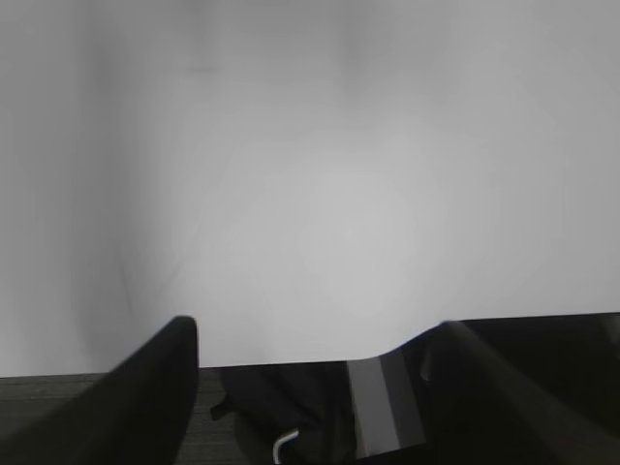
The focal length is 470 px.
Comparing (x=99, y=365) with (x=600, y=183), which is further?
(x=99, y=365)

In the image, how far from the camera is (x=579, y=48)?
7.70 inches

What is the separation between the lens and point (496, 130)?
209 millimetres

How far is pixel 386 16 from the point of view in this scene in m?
0.208

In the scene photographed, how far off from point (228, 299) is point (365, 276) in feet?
0.251

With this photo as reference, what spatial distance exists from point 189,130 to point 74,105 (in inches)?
2.50

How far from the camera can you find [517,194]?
21.4 centimetres

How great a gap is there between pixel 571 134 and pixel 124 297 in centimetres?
24.1

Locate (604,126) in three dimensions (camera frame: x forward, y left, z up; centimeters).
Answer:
(20.1, -12.2, 3.9)

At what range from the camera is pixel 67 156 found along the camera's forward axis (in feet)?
0.837

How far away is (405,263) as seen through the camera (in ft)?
0.765

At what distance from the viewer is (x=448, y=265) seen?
0.229 meters

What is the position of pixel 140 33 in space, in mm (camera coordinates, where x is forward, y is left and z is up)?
(231, 83, 89)

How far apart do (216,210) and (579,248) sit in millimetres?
173

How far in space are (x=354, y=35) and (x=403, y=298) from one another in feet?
0.418

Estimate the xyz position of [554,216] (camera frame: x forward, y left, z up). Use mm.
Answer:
(213, -108, 1)

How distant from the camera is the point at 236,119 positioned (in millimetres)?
232

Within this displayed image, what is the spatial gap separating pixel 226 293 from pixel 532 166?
163mm

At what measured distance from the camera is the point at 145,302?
0.883ft
